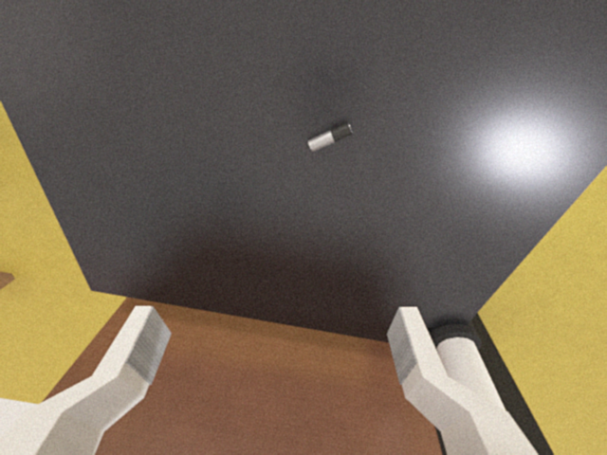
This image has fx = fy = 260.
Give the lateral move that would center the gripper on the spot at (441, 205). Tell me briefly.

19.5 cm right or so.

In the approach direction, what's the distance between the fingertips and the battery? Tell me briefly.

Roughly 23.3 cm ahead of the tips.

Sideways distance, fingertips to the battery? Tell me briefly.

4.2 cm right.

Is the gripper going to be short of the spot at (218, 280) even after moving 9.5 cm in the direction it points? Write 1 for yes and 0 for no.

1

Find the left/right offset of the spot at (348, 89) relative to the tips of the gripper. Answer in a sentence.

I'd say 6.0 cm right.

How big is the sideways gap from the hand to the spot at (218, 280), and which way? Answer in a sentence.

That's 14.2 cm left.

how far ahead of the gripper tips is the spot at (348, 89) along its axis
Tell me briefly.

Approx. 25.0 cm.

